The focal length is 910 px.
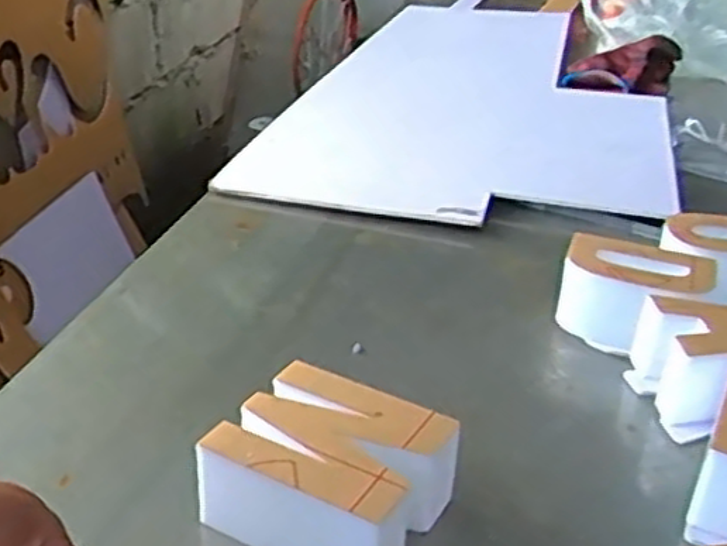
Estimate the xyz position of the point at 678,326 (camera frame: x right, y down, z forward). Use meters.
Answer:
(0.162, 0.028, 0.463)

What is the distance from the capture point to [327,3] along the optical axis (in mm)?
2222

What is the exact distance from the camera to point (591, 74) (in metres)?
0.932

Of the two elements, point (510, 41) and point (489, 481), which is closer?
point (489, 481)

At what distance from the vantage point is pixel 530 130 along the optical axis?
105.1 centimetres

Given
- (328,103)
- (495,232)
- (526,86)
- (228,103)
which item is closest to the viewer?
(495,232)

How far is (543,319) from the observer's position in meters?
0.534

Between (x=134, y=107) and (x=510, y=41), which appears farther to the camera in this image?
(x=134, y=107)

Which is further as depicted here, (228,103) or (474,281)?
(228,103)

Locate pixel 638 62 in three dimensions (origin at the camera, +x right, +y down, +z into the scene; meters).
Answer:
(0.306, -0.233, 1.004)

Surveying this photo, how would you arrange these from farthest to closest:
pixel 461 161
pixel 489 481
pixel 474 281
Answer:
1. pixel 461 161
2. pixel 474 281
3. pixel 489 481

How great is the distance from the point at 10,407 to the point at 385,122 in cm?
98.3

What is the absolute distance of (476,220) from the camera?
631 millimetres

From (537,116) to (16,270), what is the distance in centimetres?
91.9

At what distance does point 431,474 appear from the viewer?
36.8 centimetres

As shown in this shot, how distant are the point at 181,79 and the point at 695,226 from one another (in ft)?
6.129

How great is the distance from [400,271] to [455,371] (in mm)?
117

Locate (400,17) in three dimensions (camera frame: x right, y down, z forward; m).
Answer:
(0.053, -0.361, 1.292)

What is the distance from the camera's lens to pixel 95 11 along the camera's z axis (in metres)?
1.790

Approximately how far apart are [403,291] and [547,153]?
528mm

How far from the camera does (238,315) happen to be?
52.2 cm

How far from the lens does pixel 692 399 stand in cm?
45.0

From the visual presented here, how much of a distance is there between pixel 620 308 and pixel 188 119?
1.919 metres
